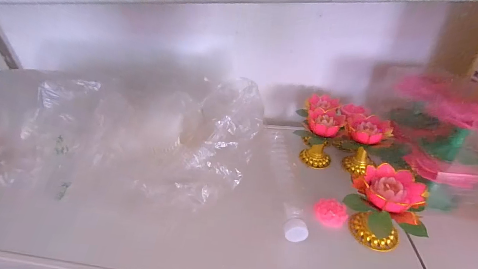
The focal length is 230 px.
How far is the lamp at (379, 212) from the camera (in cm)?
32.0
